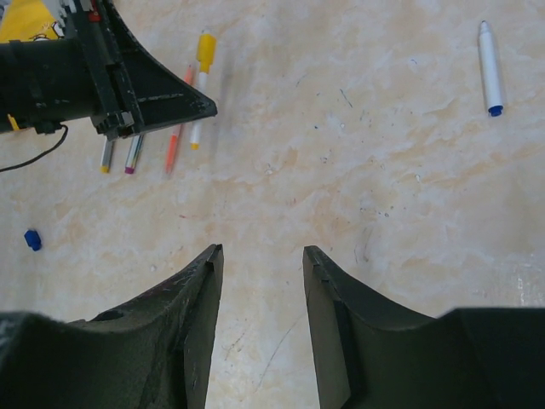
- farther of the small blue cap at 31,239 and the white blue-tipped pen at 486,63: the small blue cap
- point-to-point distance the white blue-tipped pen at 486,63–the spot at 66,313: 52.4 cm
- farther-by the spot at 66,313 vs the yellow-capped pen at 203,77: 10.3 cm
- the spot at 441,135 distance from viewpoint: 27.3 cm
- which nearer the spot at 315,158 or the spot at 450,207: the spot at 450,207
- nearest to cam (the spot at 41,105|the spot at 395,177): the spot at 41,105
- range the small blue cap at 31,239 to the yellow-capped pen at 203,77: 35.6 cm
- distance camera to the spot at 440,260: 25.3 cm
